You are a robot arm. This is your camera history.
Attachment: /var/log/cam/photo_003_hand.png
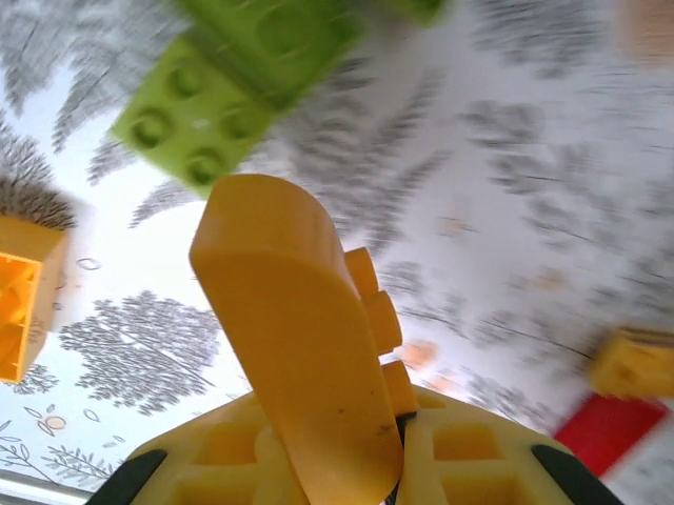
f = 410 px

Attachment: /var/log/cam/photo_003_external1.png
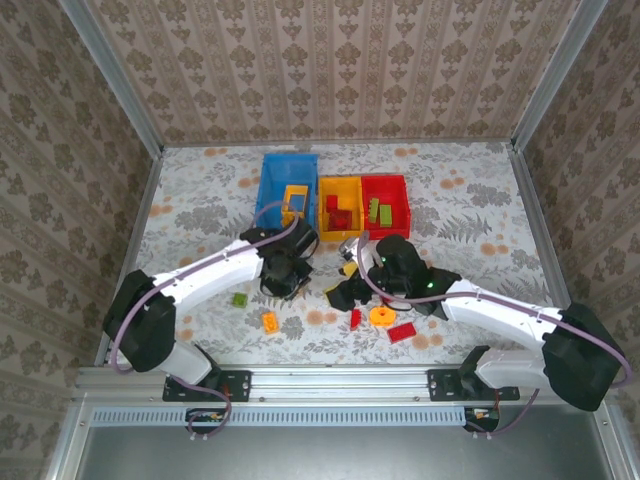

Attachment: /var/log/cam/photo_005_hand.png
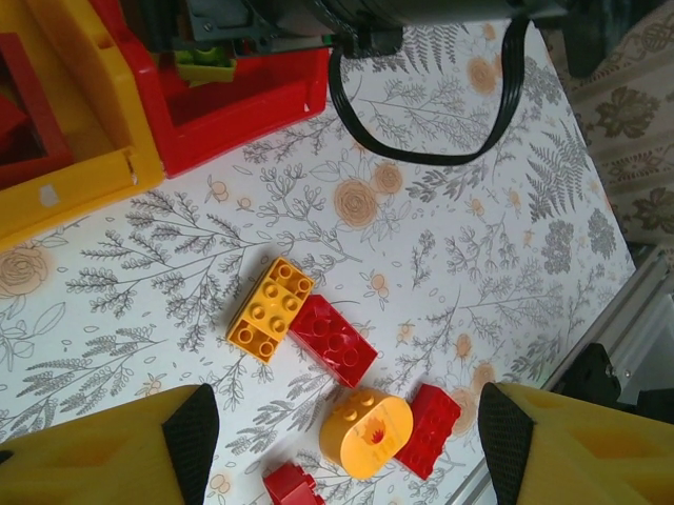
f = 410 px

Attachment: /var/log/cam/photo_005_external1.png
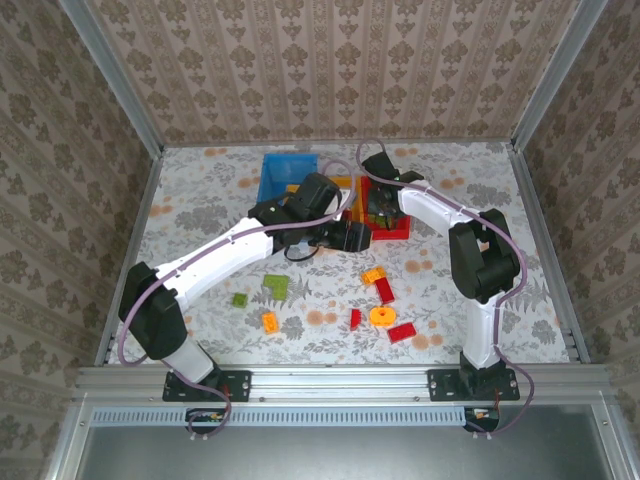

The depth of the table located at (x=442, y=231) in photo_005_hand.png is 37.1 centimeters.
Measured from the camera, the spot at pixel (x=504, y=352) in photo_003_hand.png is 20.4 centimeters away.
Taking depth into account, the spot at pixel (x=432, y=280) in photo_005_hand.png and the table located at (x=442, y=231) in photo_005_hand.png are 4.6 centimeters apart.
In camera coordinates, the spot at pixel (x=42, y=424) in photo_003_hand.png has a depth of 16.9 centimeters.
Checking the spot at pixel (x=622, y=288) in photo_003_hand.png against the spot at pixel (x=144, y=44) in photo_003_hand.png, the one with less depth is the spot at pixel (x=144, y=44) in photo_003_hand.png.
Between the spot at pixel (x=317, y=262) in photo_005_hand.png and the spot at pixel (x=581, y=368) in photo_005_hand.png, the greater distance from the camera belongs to the spot at pixel (x=581, y=368) in photo_005_hand.png.
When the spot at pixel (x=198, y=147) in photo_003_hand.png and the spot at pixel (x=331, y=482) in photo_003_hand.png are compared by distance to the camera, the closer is the spot at pixel (x=331, y=482) in photo_003_hand.png.
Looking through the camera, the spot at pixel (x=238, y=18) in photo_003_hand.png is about 10.4 centimeters away.
